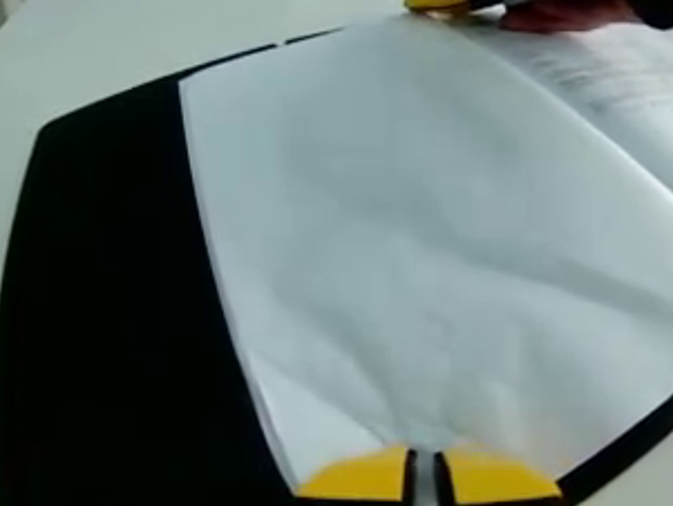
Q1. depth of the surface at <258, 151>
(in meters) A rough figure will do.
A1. 0.22 meters

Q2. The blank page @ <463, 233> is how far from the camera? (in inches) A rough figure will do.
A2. 7 inches

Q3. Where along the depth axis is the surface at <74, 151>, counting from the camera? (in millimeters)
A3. 252 millimeters

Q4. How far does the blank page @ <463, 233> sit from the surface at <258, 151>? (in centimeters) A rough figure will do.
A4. 11 centimeters

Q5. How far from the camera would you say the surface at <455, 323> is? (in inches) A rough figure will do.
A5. 6 inches

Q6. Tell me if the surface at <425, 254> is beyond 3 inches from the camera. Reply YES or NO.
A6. YES

